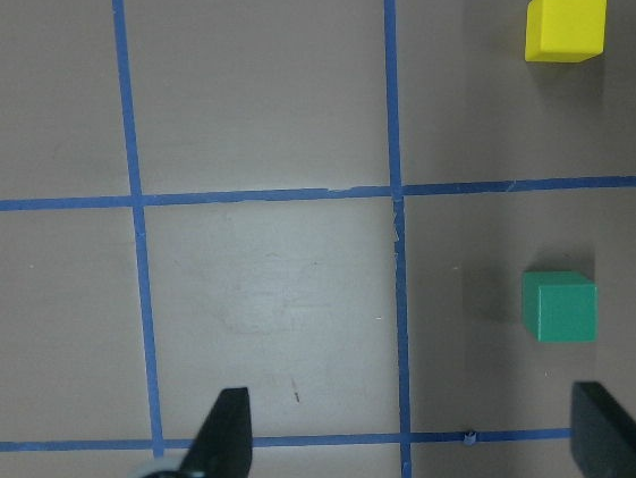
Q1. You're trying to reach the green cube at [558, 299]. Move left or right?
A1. Compared with the jaws, the green cube at [558, 299] is off to the right.

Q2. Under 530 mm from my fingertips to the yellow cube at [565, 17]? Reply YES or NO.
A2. YES

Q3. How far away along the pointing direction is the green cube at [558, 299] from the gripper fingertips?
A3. The fingertips would draw level with the green cube at [558, 299] after a forward move of 278 mm.

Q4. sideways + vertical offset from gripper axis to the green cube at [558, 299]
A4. The in-plane displacement from the gripper axis to the green cube at [558, 299] amounts to 150 mm to the right and 50 mm down.

